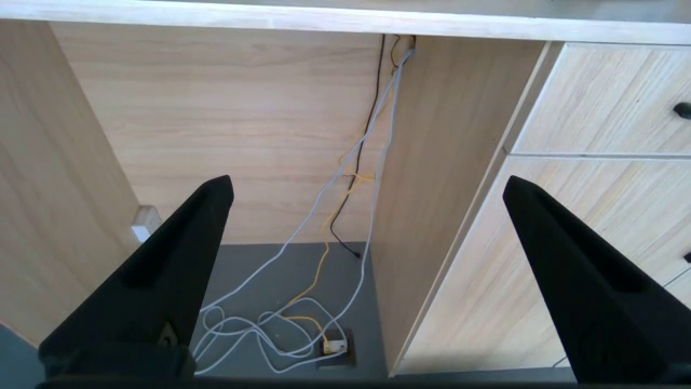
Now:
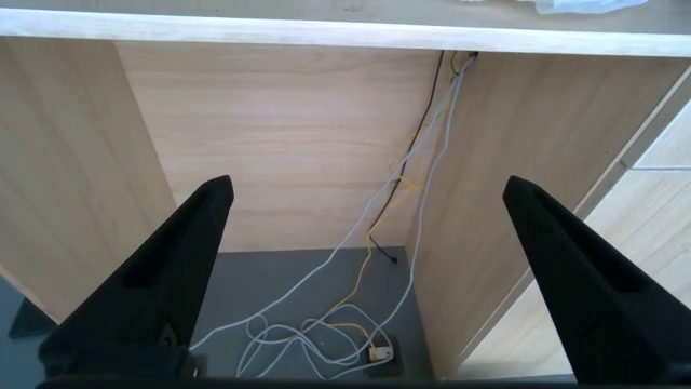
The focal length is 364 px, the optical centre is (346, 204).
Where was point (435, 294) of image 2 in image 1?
[387, 288]
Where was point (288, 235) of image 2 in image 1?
[250, 228]
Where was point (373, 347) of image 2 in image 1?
[326, 340]
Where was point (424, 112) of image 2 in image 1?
[372, 106]
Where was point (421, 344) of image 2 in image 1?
[376, 338]
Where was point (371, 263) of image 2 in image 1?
[329, 257]
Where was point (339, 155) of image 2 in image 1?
[292, 148]
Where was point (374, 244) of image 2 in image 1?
[335, 239]
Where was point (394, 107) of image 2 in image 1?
[341, 100]
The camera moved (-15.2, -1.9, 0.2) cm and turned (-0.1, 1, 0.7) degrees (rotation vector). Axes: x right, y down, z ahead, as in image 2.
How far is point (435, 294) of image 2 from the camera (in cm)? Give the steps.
Same point in image 1: (387, 288)
Lens distortion: small
Without the rotation = (387, 288) rotated by (0.1, -1, -0.7) degrees = (382, 287)
Parallax in x = 382 - 435 = -53 px
Pixels from centre = 382 - 346 = 36 px
Depth = (focal length * move right - pixels from centre * move ahead) / parallax = (364 * (-15.2) - 36 * 0.2) / (-53) = (-5532.8 - 7.2) / (-53) = -5540 / (-53) = 104.5 cm
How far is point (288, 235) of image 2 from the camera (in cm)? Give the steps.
Same point in image 1: (250, 228)
Lens distortion: small
Without the rotation = (250, 228) rotated by (0.1, -1, -0.7) degrees = (243, 229)
Parallax in x = 243 - 288 = -45 px
Pixels from centre = 243 - 346 = -103 px
Depth = (focal length * move right - pixels from centre * move ahead) / parallax = (364 * (-15.2) - (-103) * 0.2) / (-45) = (-5532.8 - (-20.6)) / (-45) = -5512.2 / (-45) = 122.5 cm
